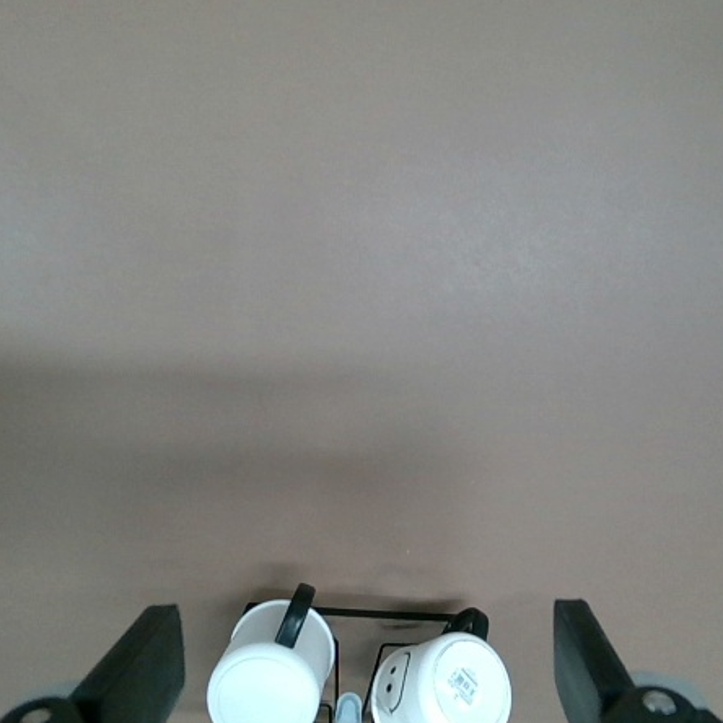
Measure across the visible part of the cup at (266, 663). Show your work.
Actual span ≈ 8.1 cm
Endpoints: (226, 650), (322, 682)
Apparent span = √((322 − 226)² + (682 − 650)²) = 101 px
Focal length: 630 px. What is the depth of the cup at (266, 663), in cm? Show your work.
Distance = focal length × actual span ÷ apparent span = 630 × 8.1 ÷ 101 = 50.5 cm
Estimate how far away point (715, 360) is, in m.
0.607
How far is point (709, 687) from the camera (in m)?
0.662
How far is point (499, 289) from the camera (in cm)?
59.4
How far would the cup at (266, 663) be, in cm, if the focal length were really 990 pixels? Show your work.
Distance = focal length × actual span ÷ apparent span = 990 × 8.1 ÷ 101 = 79.4 cm
